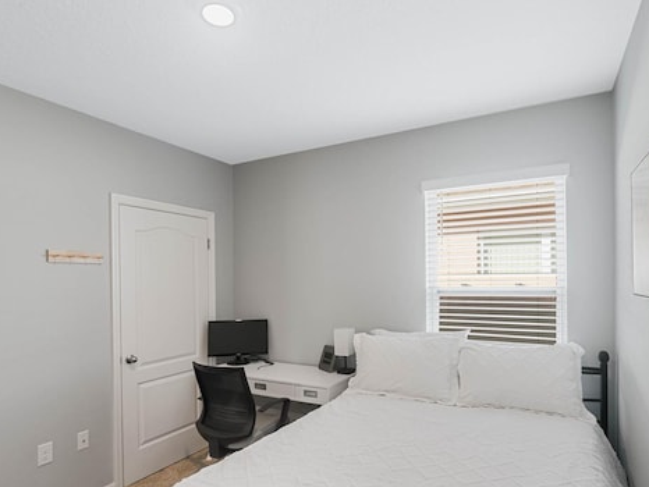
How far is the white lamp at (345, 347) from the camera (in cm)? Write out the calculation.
Edges: (344, 327), (344, 373)
Real size: about 36.8 cm
Size in pixels = 373 - 327 = 46 px
Focal length: about 400 px
Distance = focal length * real size / size in pixels = 400 * 36.8 / 46 = 320.0 cm
